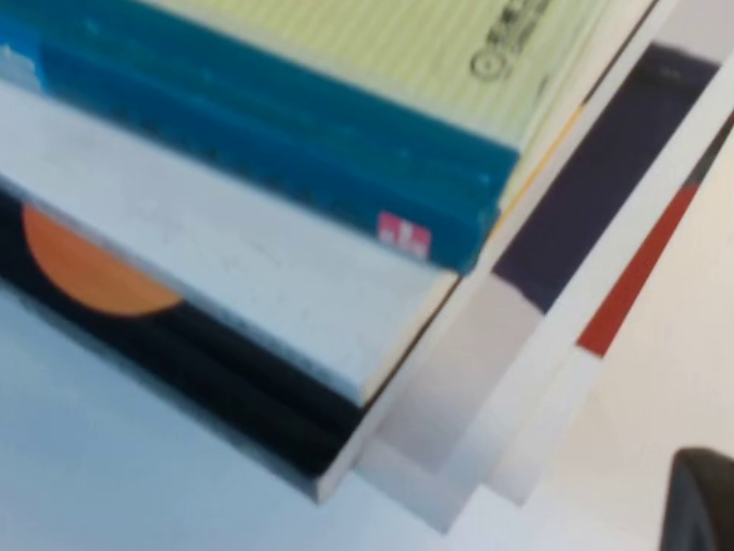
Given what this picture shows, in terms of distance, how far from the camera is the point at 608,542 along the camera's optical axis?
22.1 cm

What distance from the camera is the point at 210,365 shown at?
0.169 meters

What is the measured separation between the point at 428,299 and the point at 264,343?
0.101 ft

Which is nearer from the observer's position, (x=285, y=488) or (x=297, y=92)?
(x=297, y=92)

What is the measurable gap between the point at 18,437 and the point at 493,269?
0.128m

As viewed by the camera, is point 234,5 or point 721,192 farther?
point 721,192

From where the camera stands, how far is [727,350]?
0.794ft

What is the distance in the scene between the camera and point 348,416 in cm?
16.4

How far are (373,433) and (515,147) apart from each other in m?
0.062

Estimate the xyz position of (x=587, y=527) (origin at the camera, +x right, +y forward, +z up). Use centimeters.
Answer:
(5.4, 22.2, -6.1)

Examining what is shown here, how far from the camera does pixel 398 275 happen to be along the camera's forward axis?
0.164 meters

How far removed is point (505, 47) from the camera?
16.3 centimetres

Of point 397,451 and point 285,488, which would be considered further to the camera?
point 285,488

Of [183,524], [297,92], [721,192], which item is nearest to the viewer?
[297,92]

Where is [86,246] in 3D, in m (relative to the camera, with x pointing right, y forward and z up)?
(-0.055, 0.178, 0.006)

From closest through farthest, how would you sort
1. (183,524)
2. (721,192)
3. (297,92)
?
(297,92), (183,524), (721,192)

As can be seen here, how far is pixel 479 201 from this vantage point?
15.0cm

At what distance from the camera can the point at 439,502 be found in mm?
176

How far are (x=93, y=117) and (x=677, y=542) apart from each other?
13.1cm

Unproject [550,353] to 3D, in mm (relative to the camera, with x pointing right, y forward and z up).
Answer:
(38, 191, -16)

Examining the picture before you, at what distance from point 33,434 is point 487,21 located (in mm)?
153

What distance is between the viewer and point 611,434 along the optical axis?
0.232 metres

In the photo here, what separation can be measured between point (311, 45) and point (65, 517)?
13.3 centimetres
